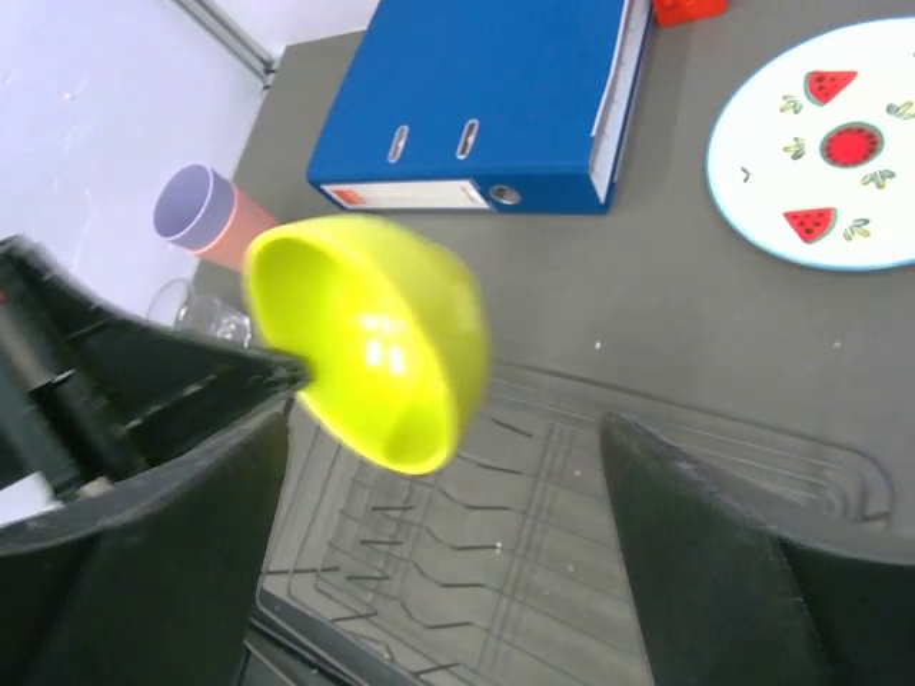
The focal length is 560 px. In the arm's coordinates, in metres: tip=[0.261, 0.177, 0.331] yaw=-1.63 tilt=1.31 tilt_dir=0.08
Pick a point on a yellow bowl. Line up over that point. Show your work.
Yellow bowl: pixel (350, 293)
Spot straight below the gripper: (653, 526)
Offset right in the picture ≈ -0.077 m
Offset up in the picture ≈ 0.084 m
Picture right, in the arm's axes = (cos(yaw), sin(yaw)) = (cos(-1.63), sin(-1.63)) = (-0.059, -0.998)
Picture up, in the arm's axes = (-sin(yaw), cos(yaw)) = (0.998, -0.059)
Move = offset right × picture right + offset up × picture up = -0.077 × (-0.059, -0.998) + 0.084 × (0.998, -0.059) = (0.088, 0.072) m
Goal = tip + move = (0.261, 0.177) + (0.088, 0.072) = (0.349, 0.249) m
Length of the move = √(0.088² + 0.072²) = 0.114 m
Lined up already (within 0.02 m)? 0.114 ≥ 0.02, so no
